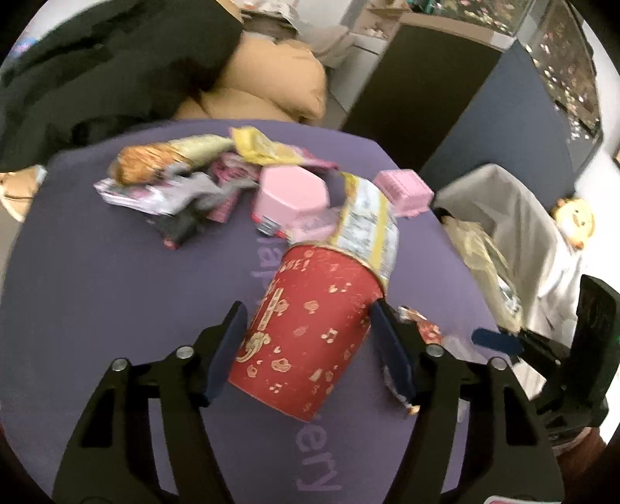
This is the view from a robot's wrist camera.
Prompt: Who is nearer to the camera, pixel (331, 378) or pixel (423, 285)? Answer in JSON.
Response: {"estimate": "pixel (331, 378)"}

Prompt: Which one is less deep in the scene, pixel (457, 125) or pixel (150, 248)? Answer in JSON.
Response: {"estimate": "pixel (150, 248)"}

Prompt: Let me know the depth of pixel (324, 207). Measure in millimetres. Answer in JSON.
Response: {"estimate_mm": 201}

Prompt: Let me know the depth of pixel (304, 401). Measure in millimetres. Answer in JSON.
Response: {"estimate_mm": 87}

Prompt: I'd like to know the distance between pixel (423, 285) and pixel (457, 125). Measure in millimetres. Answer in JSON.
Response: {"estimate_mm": 343}

